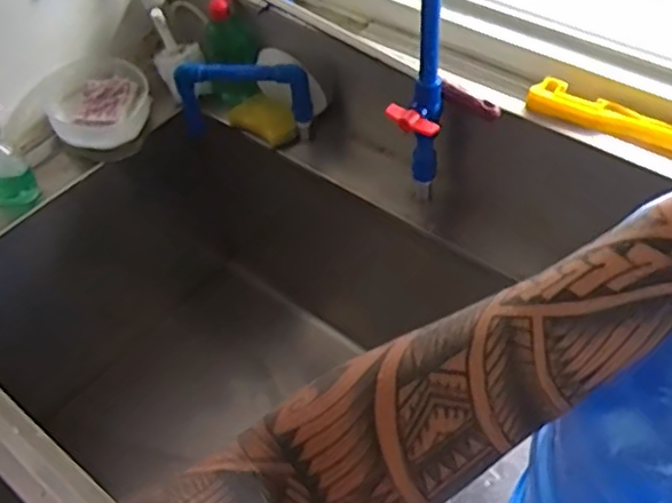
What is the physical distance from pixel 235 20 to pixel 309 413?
74.4 cm

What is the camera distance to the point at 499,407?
11.96 inches

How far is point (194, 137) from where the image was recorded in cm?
100.4

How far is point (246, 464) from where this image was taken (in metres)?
0.317

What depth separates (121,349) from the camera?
114.8 cm

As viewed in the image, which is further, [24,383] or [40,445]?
[24,383]

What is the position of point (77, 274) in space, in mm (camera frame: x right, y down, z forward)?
(-383, 35, 1025)

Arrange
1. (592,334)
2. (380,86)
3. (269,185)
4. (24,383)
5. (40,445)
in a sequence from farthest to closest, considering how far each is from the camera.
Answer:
(269,185) → (24,383) → (380,86) → (40,445) → (592,334)

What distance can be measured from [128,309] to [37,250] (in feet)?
0.734

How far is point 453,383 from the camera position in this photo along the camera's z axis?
302 millimetres

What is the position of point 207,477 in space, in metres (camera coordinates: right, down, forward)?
(-0.058, 0.103, 0.315)

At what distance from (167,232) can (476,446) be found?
0.873 metres

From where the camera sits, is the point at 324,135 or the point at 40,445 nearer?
the point at 40,445

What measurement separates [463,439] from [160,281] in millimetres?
912

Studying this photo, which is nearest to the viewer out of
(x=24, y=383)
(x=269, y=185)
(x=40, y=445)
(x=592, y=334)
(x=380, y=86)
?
(x=592, y=334)

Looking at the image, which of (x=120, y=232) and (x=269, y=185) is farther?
(x=269, y=185)

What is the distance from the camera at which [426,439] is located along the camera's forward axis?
0.995ft

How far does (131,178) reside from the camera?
3.265 feet

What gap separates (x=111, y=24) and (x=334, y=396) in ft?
2.800

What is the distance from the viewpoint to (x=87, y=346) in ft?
3.611

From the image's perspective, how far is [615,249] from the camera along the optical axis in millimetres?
290

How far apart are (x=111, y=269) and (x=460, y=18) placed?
2.127 ft

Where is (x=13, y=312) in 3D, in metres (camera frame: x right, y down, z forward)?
(-0.447, 0.085, 0.959)
